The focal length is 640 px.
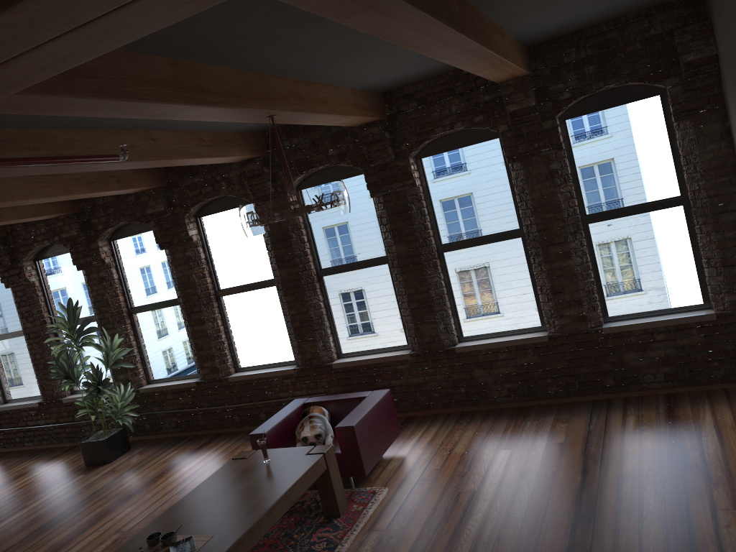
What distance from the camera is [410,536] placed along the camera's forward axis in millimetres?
4489

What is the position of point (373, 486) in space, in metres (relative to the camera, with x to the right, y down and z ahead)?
(0.05, 2.04, 5.43)

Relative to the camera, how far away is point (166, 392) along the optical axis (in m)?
8.24

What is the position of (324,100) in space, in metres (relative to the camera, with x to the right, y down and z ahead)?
(-0.35, -1.19, 5.19)

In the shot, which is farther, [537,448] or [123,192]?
[123,192]

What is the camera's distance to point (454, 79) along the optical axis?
6.12 metres

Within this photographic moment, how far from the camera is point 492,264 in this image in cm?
648

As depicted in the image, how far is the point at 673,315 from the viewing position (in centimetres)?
583

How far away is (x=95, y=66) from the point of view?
3013 millimetres

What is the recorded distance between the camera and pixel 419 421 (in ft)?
21.9

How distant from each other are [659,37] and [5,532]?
776 cm

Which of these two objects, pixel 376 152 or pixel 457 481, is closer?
pixel 457 481

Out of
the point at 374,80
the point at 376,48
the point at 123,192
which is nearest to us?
the point at 376,48

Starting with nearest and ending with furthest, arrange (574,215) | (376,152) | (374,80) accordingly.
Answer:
(374,80) < (574,215) < (376,152)

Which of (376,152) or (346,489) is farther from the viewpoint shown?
(376,152)

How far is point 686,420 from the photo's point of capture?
17.2 ft

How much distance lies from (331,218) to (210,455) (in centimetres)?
301

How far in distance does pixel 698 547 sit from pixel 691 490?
2.10 feet

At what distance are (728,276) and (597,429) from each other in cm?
175

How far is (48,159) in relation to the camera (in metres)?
3.71

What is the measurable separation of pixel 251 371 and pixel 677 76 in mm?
5549

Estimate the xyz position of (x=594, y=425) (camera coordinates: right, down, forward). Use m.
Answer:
(1.98, 1.56, 5.56)

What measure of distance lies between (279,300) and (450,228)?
2280 mm
